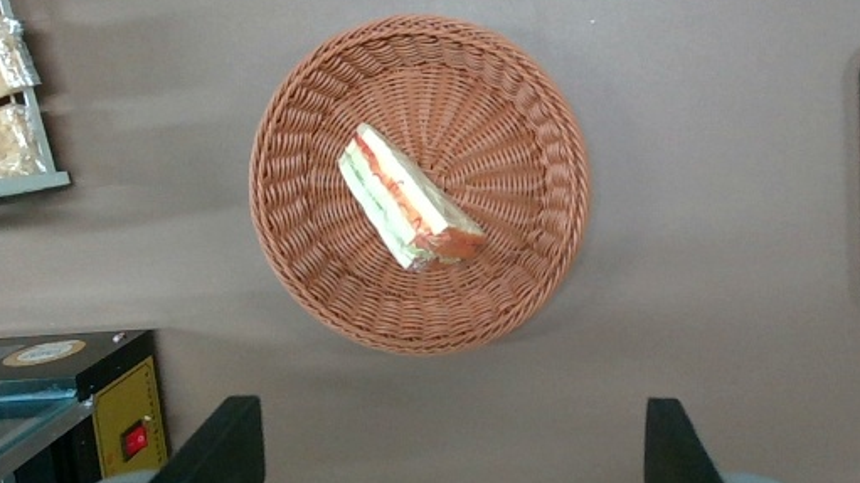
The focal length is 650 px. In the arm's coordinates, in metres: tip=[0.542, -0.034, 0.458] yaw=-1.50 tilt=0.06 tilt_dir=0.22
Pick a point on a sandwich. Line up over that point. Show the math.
Sandwich: pixel (406, 199)
Going straight down, the gripper lands at: (496, 206)
Error right in the image ≈ -0.070 m
Error up in the image ≈ 0.017 m
Image right, in the arm's axes = (cos(yaw), sin(yaw)) = (cos(-1.50), sin(-1.50)) = (0.071, -0.997)
Image up, in the arm's axes = (-sin(yaw), cos(yaw)) = (0.997, 0.071)
Move = error right × image right + error up × image up = -0.070 × (0.071, -0.997) + 0.017 × (0.997, 0.071) = (0.012, 0.071) m
Goal = tip + move = (0.542, -0.034) + (0.012, 0.071) = (0.554, 0.037) m
Length of the move = √(0.012² + 0.071²) = 0.072 m
Lined up to begin with (within 0.02 m)? 0.072 ≥ 0.02, so no
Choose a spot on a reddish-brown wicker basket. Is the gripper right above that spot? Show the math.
Reddish-brown wicker basket: pixel (520, 108)
Going straight down, the gripper lands at: (496, 206)
Error right in the image ≈ 0.022 m
Error up in the image ≈ 0.090 m
Image right, in the arm's axes = (cos(yaw), sin(yaw)) = (cos(-1.50), sin(-1.50)) = (0.071, -0.997)
Image up, in the arm's axes = (-sin(yaw), cos(yaw)) = (0.997, 0.071)
Move = error right × image right + error up × image up = 0.022 × (0.071, -0.997) + 0.090 × (0.997, 0.071) = (0.091, -0.016) m
Goal = tip + move = (0.542, -0.034) + (0.091, -0.016) = (0.633, -0.050) m
Length of the move = √(0.091² + (-0.016)²) = 0.092 m
Lined up (within 0.02 m)? 0.092 ≥ 0.02, so no
